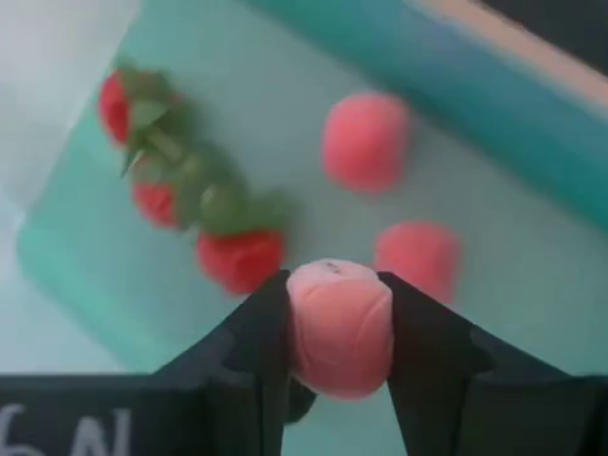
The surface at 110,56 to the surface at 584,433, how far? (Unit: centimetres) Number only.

21.3

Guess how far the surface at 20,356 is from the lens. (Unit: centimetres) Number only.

21.2

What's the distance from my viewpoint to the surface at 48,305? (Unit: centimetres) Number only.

20.5

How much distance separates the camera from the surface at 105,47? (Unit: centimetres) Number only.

18.8

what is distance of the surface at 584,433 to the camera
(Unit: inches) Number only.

1.5

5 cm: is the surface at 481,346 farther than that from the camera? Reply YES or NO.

YES

